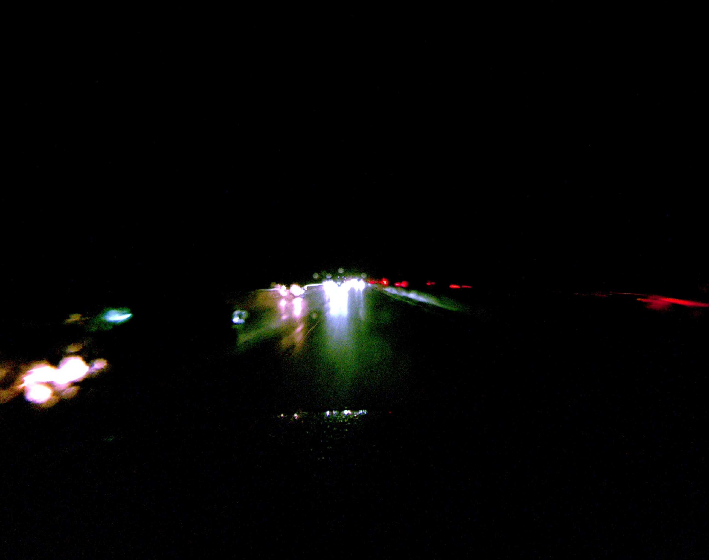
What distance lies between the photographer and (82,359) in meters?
3.08

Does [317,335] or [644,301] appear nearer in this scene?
[317,335]

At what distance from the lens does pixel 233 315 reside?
6025 millimetres

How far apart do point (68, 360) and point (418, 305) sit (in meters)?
12.7

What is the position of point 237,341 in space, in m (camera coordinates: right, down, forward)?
(-2.84, 1.41, 5.98)

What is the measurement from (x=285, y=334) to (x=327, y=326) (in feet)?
5.41

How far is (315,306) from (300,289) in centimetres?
1208

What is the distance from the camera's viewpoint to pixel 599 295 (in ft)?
54.0

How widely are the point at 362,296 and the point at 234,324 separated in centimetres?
1735

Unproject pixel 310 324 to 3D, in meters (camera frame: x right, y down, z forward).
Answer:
(-1.77, 1.63, 9.72)

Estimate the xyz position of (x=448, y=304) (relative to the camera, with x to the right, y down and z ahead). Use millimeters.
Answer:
(3605, 837, 9712)

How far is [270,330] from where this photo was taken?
8571 millimetres

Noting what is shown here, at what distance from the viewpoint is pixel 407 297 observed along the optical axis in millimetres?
17195

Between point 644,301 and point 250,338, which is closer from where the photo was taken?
point 250,338

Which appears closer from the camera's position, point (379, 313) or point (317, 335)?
point (317, 335)

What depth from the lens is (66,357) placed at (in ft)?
10.2

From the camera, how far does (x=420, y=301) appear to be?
45.4ft

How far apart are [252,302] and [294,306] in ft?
24.2

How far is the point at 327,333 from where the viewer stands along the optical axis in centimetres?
790

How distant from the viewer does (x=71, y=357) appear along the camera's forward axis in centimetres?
311

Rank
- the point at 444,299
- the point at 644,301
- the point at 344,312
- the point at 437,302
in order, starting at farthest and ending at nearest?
1. the point at 644,301
2. the point at 344,312
3. the point at 437,302
4. the point at 444,299

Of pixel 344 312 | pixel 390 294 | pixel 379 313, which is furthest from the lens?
pixel 390 294

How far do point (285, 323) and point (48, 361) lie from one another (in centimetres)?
697
